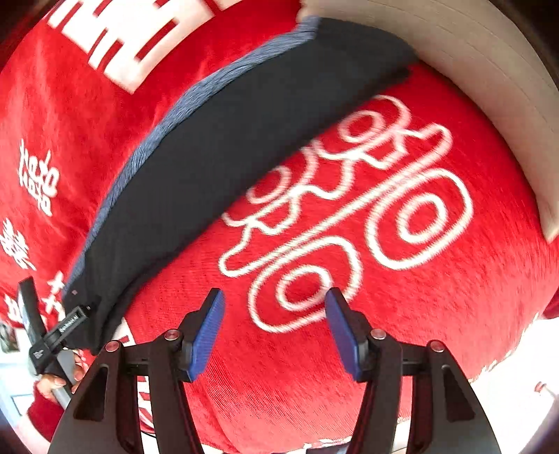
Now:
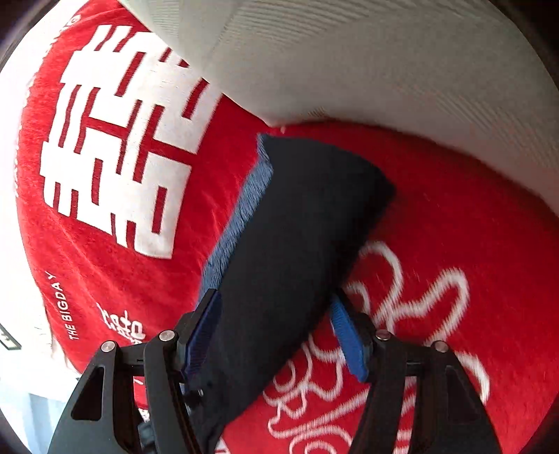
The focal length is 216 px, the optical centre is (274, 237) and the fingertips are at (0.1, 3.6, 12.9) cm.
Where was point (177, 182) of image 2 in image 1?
[191, 22]
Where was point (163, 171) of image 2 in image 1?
[187, 8]
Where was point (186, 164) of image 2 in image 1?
[212, 11]
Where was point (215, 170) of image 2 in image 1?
[233, 27]
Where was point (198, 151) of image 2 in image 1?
[229, 8]
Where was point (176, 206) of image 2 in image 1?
[173, 43]
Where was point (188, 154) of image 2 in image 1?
[219, 6]
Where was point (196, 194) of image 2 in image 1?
[198, 41]
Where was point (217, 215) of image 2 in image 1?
[207, 65]
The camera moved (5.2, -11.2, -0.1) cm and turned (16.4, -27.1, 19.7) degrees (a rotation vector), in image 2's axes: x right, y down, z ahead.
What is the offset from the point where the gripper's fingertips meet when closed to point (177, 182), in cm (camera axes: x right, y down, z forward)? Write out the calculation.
Match in image 1: (191, 22)
Lens distortion: too large to triangulate
Estimated depth ≈ 28.9 cm
Right of the camera ≈ -14.4 cm
Down from the camera ≈ -8.2 cm
Offset = (right, down, depth) − fingertips = (-14.4, -8.2, 28.9) − (0.1, 3.6, 12.9) = (-14.5, -11.8, 16.0) cm
Would closing now pinch that exact spot? no
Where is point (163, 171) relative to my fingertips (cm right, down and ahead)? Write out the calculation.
Match in image 1: (187, 8)
Lens distortion: too large to triangulate
Estimated depth ≈ 27.4 cm
Right of the camera ≈ -16.3 cm
Down from the camera ≈ -9.7 cm
Offset = (right, down, depth) − fingertips = (-16.3, -9.7, 27.4) − (0.1, 3.6, 12.9) = (-16.4, -13.3, 14.5) cm
Would closing now pinch that exact spot? no
